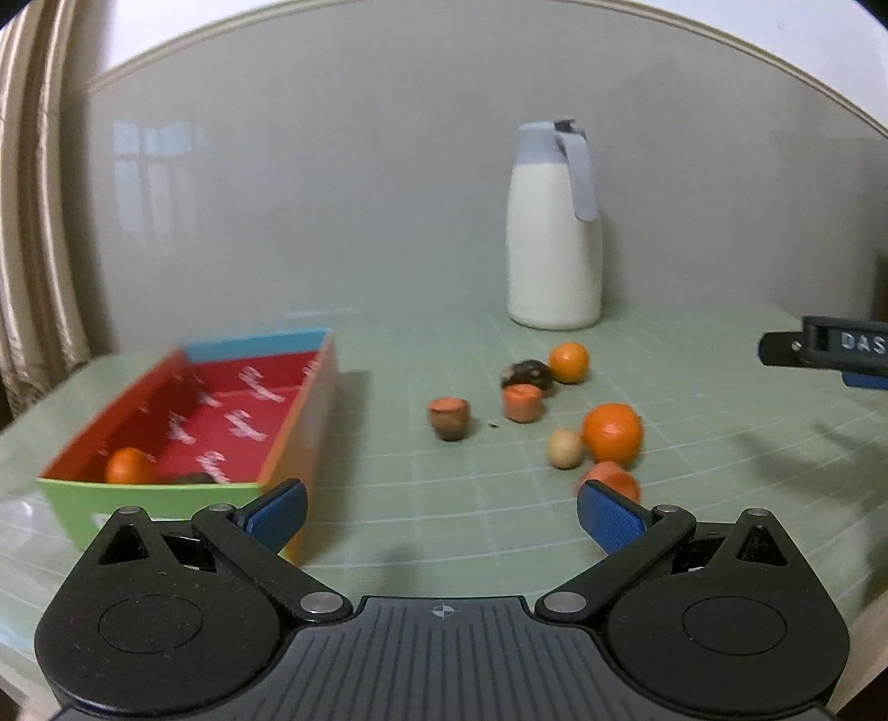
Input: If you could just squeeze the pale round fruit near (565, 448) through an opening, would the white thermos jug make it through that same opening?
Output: no
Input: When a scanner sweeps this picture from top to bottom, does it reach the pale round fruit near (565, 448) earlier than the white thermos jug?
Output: no
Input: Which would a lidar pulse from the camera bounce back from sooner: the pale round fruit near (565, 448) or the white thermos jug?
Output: the pale round fruit
